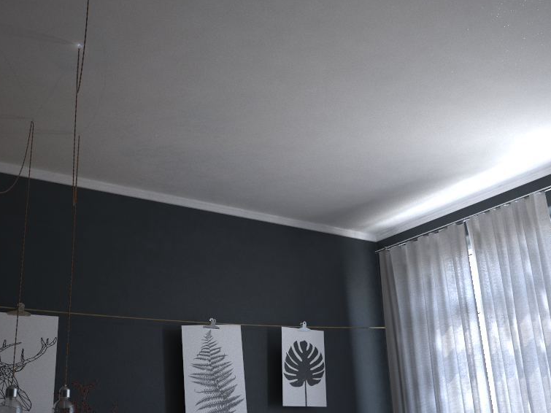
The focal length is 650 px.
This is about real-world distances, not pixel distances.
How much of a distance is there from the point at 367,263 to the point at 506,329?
1.58 metres

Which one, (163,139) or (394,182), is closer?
(163,139)

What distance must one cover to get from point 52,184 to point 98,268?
0.61 metres

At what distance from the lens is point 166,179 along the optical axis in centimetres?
439

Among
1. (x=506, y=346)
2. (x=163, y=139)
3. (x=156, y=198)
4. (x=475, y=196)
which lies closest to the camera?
(x=163, y=139)

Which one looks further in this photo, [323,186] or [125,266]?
[323,186]

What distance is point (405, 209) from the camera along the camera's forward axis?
204 inches

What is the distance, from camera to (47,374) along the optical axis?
3739mm

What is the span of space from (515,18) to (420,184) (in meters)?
1.93

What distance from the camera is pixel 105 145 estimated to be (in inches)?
153

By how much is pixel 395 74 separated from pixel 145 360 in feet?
7.87

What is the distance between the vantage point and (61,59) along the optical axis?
3045 mm

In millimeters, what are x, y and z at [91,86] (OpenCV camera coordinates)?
(-909, -594, 3269)

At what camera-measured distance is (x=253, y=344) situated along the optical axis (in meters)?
4.72

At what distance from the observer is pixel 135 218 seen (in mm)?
4488

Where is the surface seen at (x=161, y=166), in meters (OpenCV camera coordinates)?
(-0.73, -0.25, 4.20)

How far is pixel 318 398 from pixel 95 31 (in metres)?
3.10

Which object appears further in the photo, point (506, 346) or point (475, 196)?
point (475, 196)

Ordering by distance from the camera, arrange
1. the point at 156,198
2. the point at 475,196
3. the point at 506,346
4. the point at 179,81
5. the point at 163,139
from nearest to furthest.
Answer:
the point at 179,81 < the point at 163,139 < the point at 506,346 < the point at 156,198 < the point at 475,196

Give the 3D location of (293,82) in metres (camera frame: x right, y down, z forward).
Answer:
(0.09, -0.63, 3.30)

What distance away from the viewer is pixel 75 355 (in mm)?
3959

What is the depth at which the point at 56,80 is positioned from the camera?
3.21m

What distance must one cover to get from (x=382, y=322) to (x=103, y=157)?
9.19 ft
